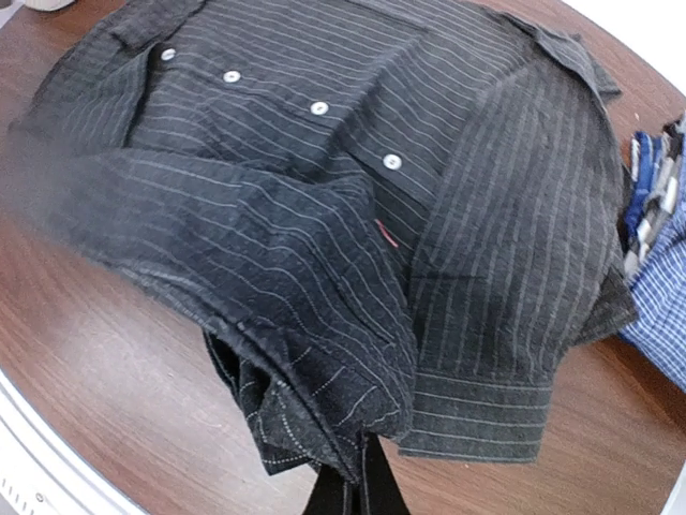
1. Give me the range from the camera to the surface at (446, 123). Answer in inches. Round it. Answer in JSON.
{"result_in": 11}
2. Need the farther of the surface at (629, 129) and the surface at (371, 501) from the camera. Answer in JSON.
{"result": "surface at (629, 129)"}
3. How far back from the lens is the surface at (428, 155) (inches)? Round it. Answer in JSON.
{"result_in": 10}
4. Depth-wise, the surface at (489, 479) or the surface at (158, 93): which comes first? Answer in JSON.
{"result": "surface at (489, 479)"}
